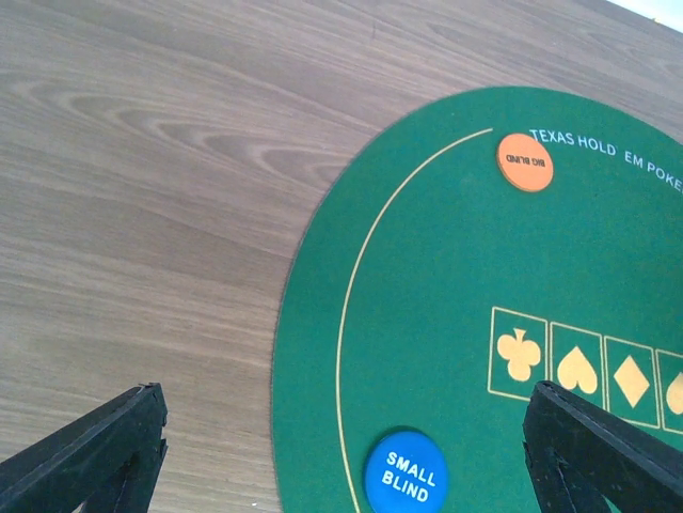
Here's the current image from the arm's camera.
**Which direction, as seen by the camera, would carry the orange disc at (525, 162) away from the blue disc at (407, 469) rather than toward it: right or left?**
Right.

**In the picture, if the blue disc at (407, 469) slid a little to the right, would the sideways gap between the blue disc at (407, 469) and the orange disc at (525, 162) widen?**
No.

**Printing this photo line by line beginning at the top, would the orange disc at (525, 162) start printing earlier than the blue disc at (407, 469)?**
Yes.

